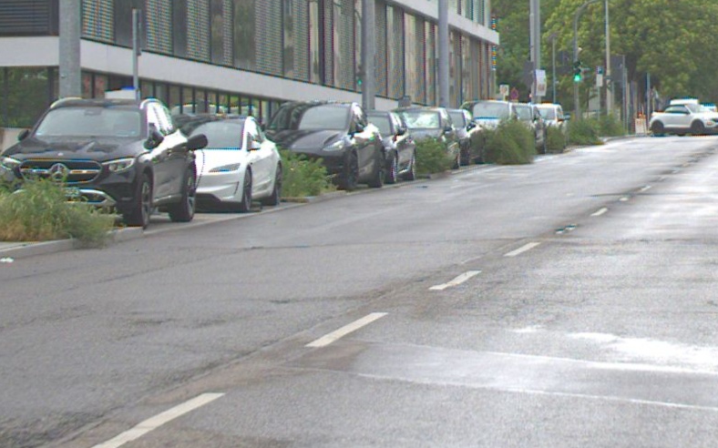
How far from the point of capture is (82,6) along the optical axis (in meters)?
56.4

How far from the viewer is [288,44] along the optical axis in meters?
76.7

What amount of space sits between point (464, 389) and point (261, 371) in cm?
152

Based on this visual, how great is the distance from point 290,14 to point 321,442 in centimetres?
6273

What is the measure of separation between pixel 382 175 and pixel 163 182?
17.0 m

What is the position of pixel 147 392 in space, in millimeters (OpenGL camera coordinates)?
(-1142, -904, -16998)

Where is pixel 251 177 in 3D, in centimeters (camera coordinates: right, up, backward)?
(-156, 68, -4576)

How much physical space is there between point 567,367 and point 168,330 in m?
4.16

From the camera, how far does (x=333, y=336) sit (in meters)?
20.2

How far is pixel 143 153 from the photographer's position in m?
39.5

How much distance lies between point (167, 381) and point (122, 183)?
2156 centimetres

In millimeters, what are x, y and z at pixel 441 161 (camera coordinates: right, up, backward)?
(1769, 1336, -66985)

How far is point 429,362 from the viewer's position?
18.4 meters

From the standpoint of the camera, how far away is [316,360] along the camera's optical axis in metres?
18.7

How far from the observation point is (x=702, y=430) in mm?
14786

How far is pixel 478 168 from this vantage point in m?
68.9

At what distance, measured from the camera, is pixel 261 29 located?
72.6m
